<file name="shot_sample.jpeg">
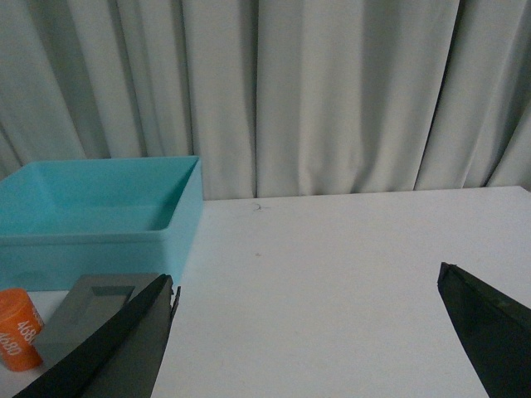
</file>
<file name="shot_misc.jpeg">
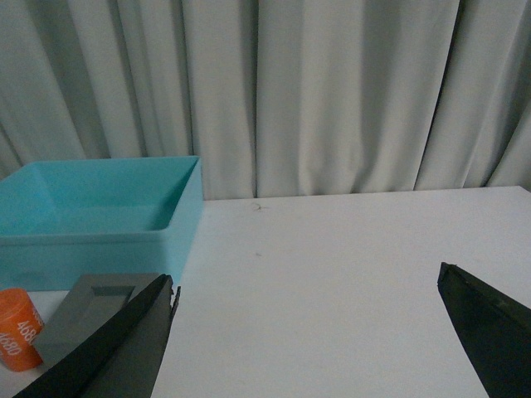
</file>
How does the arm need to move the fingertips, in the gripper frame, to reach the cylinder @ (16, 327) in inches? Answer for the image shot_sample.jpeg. The hand-frame displacement from the fingertips to the cylinder @ (16, 327) is 10.4 in left, 8.2 in down and 5.9 in forward.
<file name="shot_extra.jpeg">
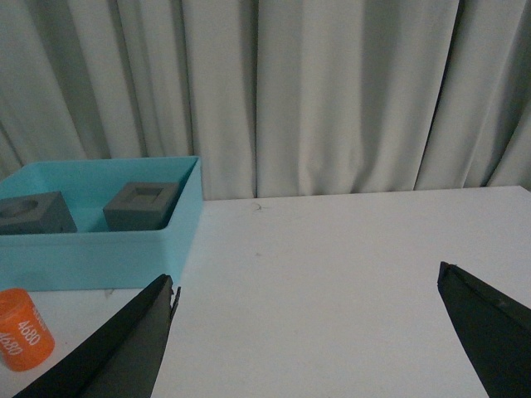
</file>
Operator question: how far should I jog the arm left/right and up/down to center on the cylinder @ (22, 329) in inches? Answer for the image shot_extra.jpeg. In the plane perpendicular to the gripper's axis, the tool must move to align with the cylinder @ (22, 329) by 10.3 in left and 8.5 in down.
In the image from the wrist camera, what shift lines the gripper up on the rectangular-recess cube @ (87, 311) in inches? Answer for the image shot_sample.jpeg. Pointing the fingers straight at the rectangular-recess cube @ (87, 311) calls for a shift of 7.7 in left and 7.9 in down.
